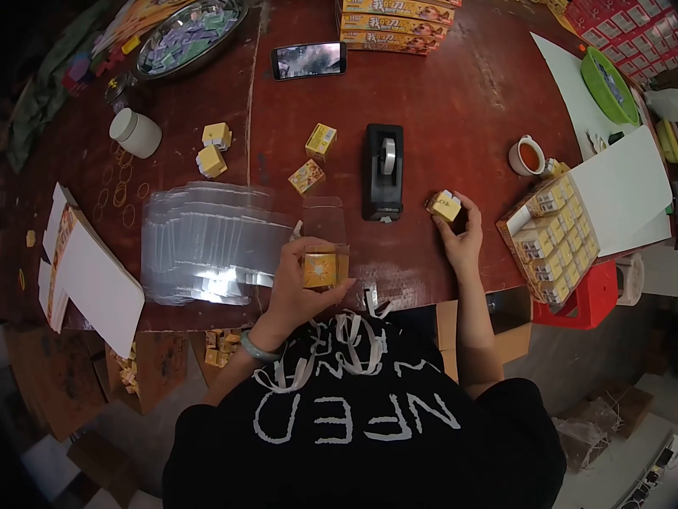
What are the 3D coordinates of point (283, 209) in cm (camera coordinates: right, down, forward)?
(-9.4, -7.7, 43.0)

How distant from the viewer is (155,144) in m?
0.41

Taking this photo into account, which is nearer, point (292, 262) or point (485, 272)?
point (292, 262)

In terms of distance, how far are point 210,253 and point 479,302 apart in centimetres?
45.6

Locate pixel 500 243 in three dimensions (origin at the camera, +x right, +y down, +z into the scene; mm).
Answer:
(313, -22, 436)

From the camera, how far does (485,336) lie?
36.3 cm

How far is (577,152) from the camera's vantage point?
43.9 cm

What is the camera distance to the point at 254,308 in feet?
1.42

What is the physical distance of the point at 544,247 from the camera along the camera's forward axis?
0.36 m

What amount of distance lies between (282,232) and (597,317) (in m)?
1.16

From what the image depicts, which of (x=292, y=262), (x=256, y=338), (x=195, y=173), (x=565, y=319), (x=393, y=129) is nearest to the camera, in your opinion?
(x=292, y=262)

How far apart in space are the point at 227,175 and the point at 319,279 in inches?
10.28

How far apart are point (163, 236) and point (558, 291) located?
74.6 centimetres

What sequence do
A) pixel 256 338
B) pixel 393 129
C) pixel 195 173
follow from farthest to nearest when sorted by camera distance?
pixel 195 173 → pixel 393 129 → pixel 256 338

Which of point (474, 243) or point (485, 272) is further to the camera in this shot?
point (485, 272)

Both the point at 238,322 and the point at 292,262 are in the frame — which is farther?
the point at 238,322

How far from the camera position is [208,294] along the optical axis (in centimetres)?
40.5

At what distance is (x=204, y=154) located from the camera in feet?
1.25

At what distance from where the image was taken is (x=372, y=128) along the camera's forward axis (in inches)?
14.70

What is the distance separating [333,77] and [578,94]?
2.536 ft

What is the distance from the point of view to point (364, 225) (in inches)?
17.38

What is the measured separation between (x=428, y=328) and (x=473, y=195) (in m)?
0.28

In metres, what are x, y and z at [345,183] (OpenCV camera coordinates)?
(0.010, -0.122, 0.436)
